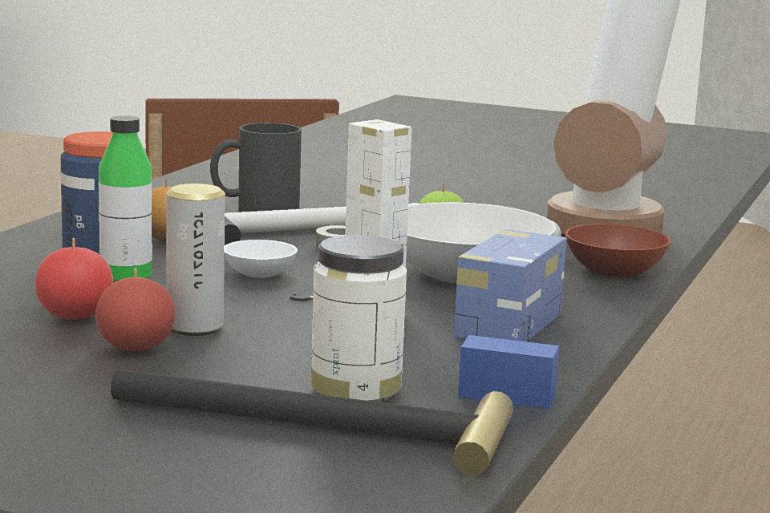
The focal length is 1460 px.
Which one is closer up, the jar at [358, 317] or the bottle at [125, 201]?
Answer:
The jar
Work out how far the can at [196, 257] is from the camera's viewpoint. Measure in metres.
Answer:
About 1.33 m
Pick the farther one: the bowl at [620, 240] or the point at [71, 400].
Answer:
The bowl at [620, 240]
